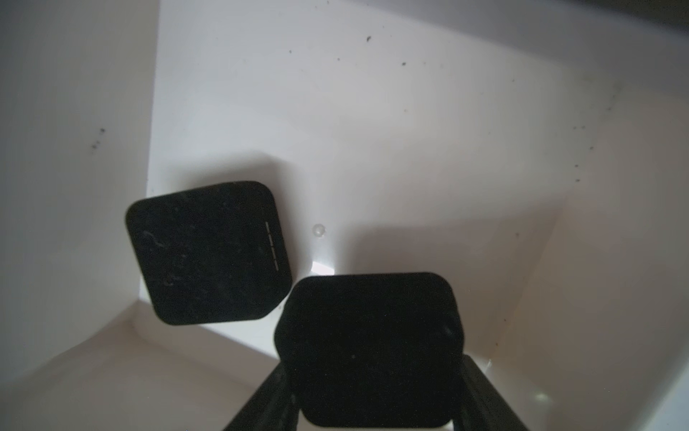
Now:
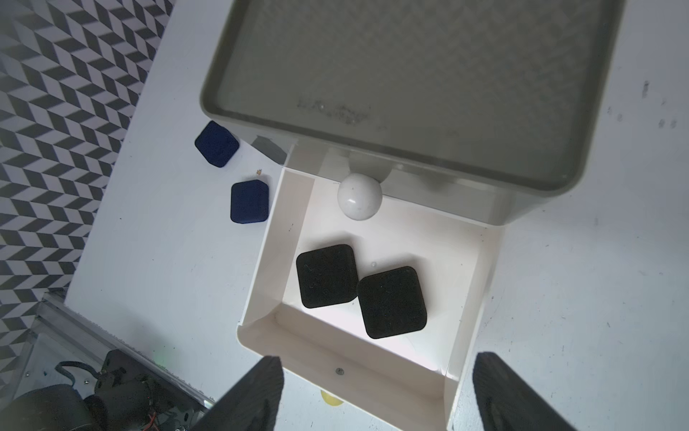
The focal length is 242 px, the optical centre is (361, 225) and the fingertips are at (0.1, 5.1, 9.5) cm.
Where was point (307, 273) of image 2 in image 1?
[155, 251]
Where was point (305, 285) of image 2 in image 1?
[156, 279]
